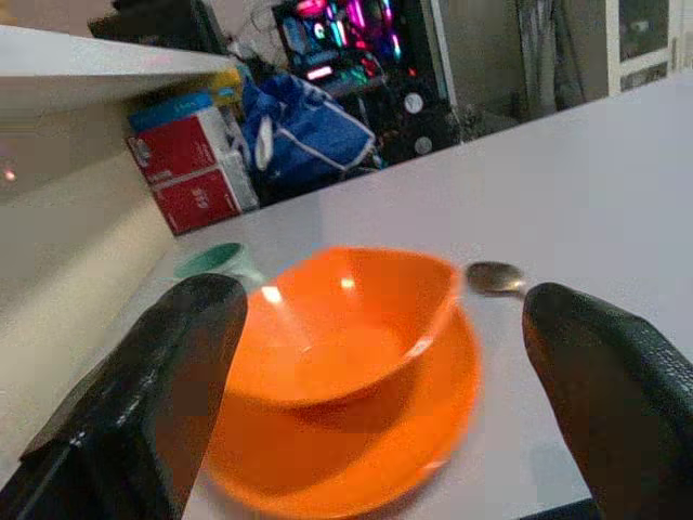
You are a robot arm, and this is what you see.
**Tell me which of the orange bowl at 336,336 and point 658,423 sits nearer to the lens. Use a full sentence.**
From the camera's viewpoint, the closer of the orange bowl at 336,336 and point 658,423 is point 658,423.

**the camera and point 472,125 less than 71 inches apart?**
yes

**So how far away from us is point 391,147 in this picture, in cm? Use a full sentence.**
Point 391,147 lies at roughly 109.3 centimeters from the camera.

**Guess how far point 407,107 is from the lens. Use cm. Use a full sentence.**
The range from the camera to point 407,107 is 108.2 centimeters.

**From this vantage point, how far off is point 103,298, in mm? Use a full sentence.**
Point 103,298 has a depth from the camera of 619 millimeters.

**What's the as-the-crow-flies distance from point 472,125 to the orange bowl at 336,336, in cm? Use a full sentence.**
The Euclidean distance from point 472,125 to the orange bowl at 336,336 measures 91.7 centimeters.

